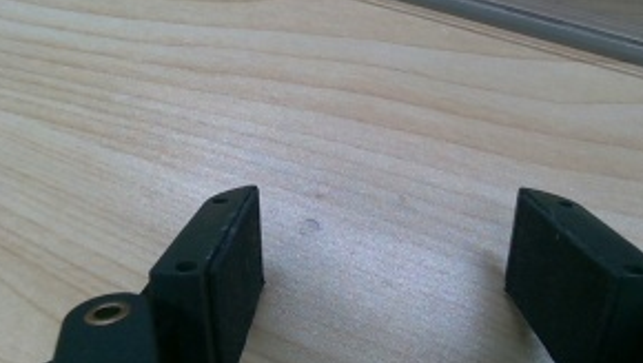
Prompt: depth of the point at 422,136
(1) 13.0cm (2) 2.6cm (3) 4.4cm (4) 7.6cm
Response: 1

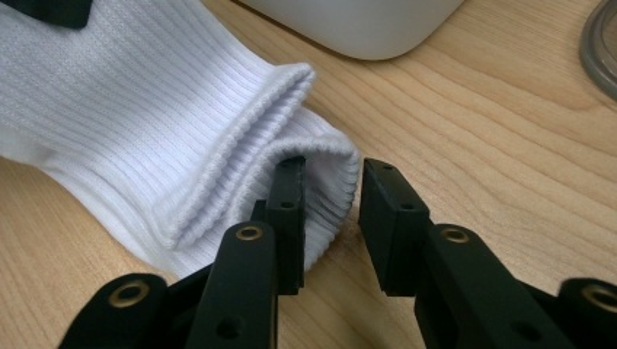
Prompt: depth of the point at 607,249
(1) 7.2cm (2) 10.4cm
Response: 2

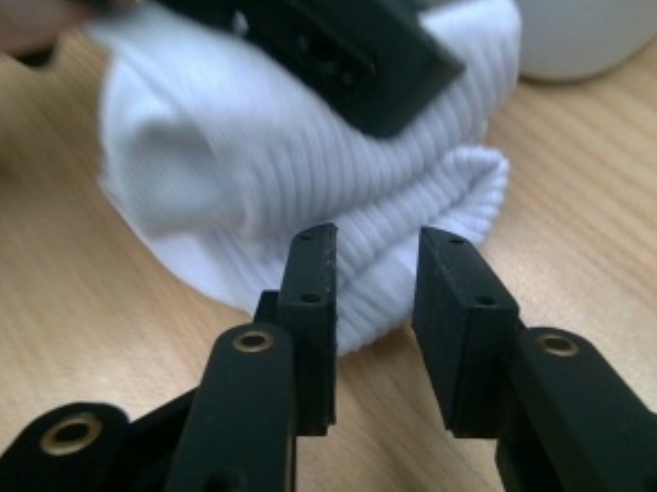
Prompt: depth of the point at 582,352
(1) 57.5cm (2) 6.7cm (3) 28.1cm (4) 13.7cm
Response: 2

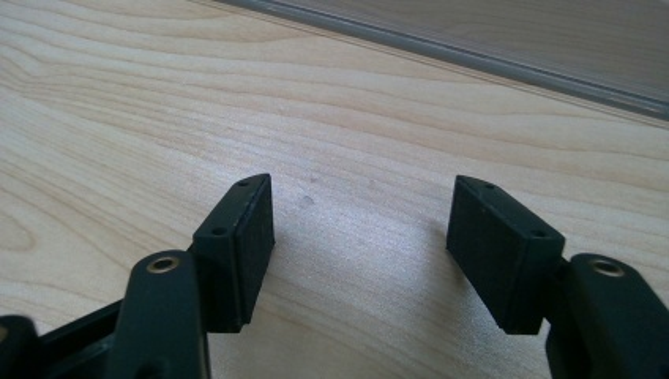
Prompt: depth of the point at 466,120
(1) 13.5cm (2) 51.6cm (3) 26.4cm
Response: 1

